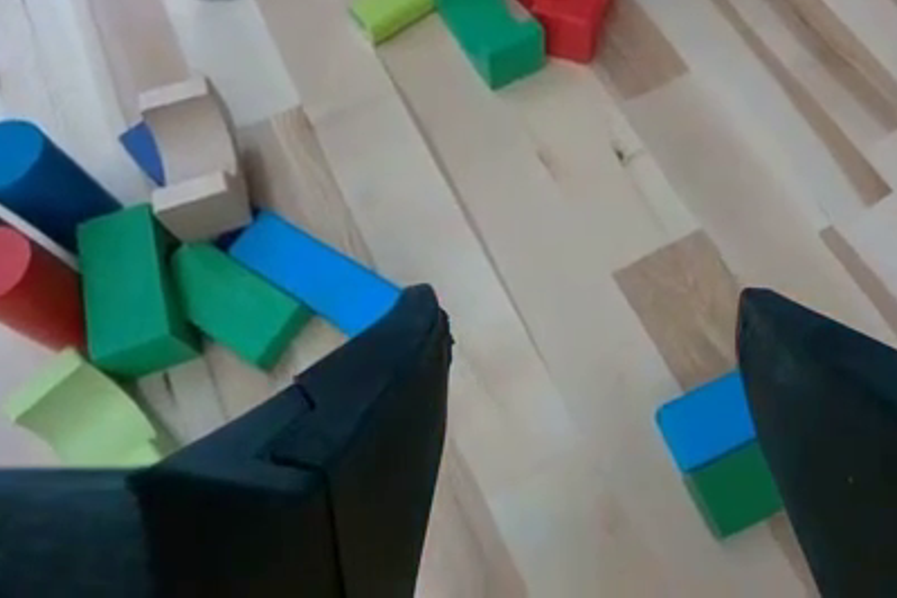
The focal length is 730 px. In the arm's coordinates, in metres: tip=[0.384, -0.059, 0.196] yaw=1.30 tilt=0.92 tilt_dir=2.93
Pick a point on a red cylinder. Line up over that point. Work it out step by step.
Red cylinder: at (3, 273)
Going straight down, the gripper lands at: (593, 529)
Offset right in the picture ≈ -0.200 m
Offset up in the picture ≈ 0.071 m
Picture right, in the arm's axes = (cos(yaw), sin(yaw)) = (cos(1.30), sin(1.30)) = (0.267, 0.964)
Picture up, in the arm's axes = (-sin(yaw), cos(yaw)) = (-0.964, 0.267)
Move = offset right * picture right + offset up * picture up = -0.200 * (0.267, 0.964) + 0.071 * (-0.964, 0.267) = (-0.122, -0.174) m
Goal = tip + move = (0.384, -0.059) + (-0.122, -0.174) = (0.262, -0.233) m
Distance to move = sqrt((-0.122)^2 + (-0.174)^2) = 0.213 m
Lined up to begin with (within 0.02 m)? 0.213 >= 0.02, so no
